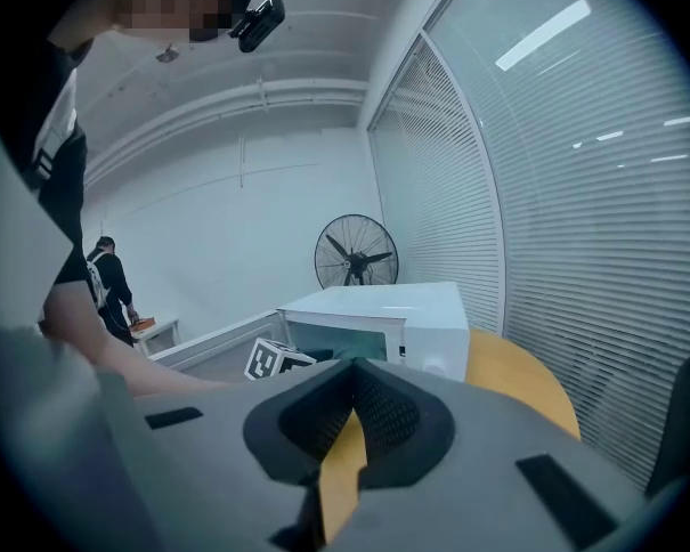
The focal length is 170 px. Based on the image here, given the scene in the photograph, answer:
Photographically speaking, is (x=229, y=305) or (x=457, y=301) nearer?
(x=457, y=301)

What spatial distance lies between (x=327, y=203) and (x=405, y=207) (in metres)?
0.821

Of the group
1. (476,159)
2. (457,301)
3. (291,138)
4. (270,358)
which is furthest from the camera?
(291,138)

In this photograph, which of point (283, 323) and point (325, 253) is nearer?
point (283, 323)

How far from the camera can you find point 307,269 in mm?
1674

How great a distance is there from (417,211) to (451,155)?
412 millimetres

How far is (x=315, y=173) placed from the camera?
1609 millimetres

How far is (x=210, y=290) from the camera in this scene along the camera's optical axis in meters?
1.525

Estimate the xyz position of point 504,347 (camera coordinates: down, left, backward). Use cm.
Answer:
(24.2, -52.9, -42.1)

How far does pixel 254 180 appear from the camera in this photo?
1.513 meters

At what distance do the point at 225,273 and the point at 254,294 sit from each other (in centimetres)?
37.5

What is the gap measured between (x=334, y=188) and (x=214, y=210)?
1.250 metres

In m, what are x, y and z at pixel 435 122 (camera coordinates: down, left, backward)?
(-0.815, -0.467, -0.659)

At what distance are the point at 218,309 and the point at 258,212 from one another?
106.6cm

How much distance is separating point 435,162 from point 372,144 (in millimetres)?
974

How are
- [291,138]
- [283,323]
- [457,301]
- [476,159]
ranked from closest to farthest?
[457,301] < [283,323] < [476,159] < [291,138]

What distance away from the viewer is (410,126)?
852 millimetres

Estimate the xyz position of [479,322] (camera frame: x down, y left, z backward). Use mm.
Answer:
(221, -631, -669)

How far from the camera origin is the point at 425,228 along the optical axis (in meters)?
0.979

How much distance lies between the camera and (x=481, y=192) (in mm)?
551

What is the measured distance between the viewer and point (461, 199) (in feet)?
2.195

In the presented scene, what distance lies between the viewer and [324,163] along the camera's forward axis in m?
1.613
